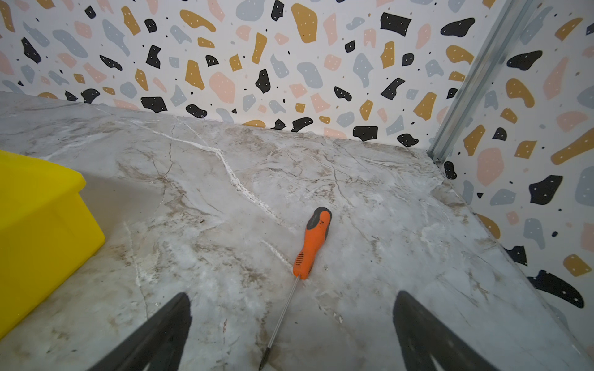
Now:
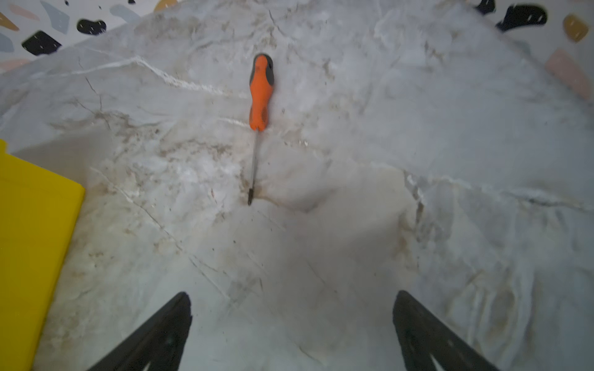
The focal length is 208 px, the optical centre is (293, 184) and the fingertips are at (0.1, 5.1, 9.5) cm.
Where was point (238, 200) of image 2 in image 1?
[249, 355]
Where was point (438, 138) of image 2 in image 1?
out of view
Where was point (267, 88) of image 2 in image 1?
[321, 241]
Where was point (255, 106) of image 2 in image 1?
[307, 254]
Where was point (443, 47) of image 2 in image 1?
[487, 285]
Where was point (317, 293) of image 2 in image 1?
out of view
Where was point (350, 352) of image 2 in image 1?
out of view
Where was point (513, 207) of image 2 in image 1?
out of view
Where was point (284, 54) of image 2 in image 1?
[338, 212]
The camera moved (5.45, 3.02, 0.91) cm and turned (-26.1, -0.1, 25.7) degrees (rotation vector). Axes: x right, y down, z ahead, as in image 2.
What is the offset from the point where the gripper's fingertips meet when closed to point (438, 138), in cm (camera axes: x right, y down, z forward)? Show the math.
In image 1: out of view, so can't triangulate
Depth by eye ≈ 17.7 cm
Right of the camera ≈ 12.4 cm
Down from the camera ≈ -3.6 cm
From the fingertips = (right, down, depth) - fingertips = (12.4, -3.6, 17.7) - (0.1, 5.1, 9.5) = (12.3, -8.7, 8.2) cm
Between the fingers? no
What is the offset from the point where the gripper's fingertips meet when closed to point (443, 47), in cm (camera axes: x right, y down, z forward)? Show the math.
In image 1: (487, 285)
Lens distortion: small, but non-square pixels can throw off triangulation
Depth by eye ≈ 21.3 cm
Right of the camera ≈ 15.5 cm
Down from the camera ≈ -13.1 cm
From the fingertips = (right, down, depth) - fingertips = (15.5, -13.1, 21.3) - (0.1, 5.1, 9.5) = (15.4, -18.2, 11.8) cm
Between the fingers? no
